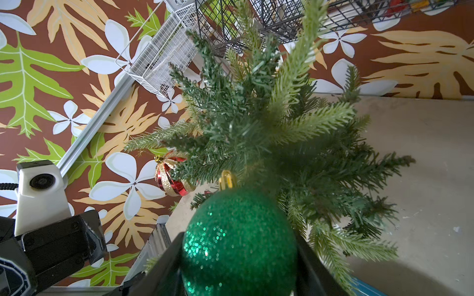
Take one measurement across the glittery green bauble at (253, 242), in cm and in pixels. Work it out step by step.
True size ≈ 5.1 cm
Opposite edges: (183, 242), (295, 242)
Size in the image = 295 − 183 = 112 px
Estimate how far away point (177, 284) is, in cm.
8.0
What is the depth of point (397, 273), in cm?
27.0
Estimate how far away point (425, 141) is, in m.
0.324
